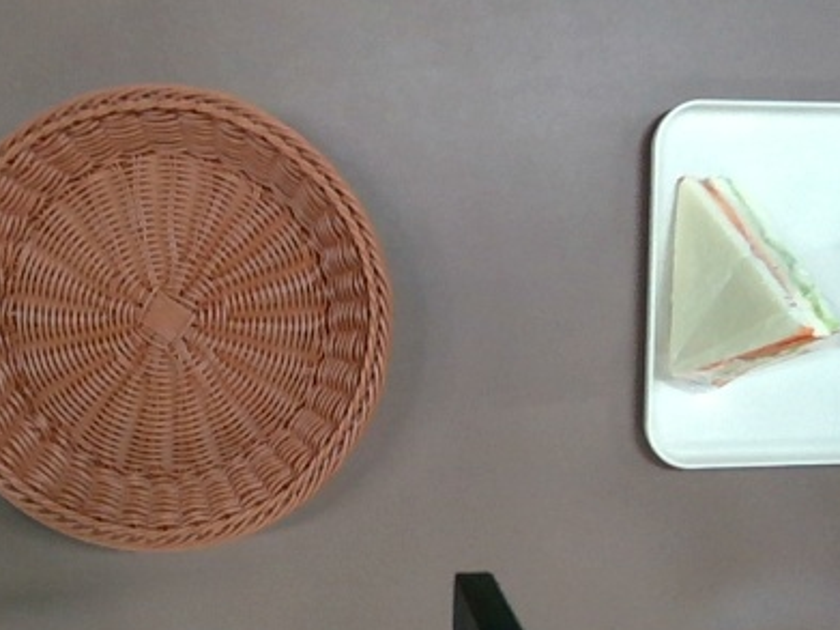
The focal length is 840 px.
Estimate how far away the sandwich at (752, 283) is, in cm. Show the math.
Real size ≈ 9.3 cm
Edge pixels: (670, 279), (809, 286)
Size in the image = √((809 - 670)² + (286 - 279)²) = 139 px
Depth = focal length · real size / size in the image = 840 · 9.3 / 139 = 56.2 cm
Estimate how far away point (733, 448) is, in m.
0.616
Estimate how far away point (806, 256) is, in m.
0.611
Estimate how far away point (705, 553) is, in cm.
62.4
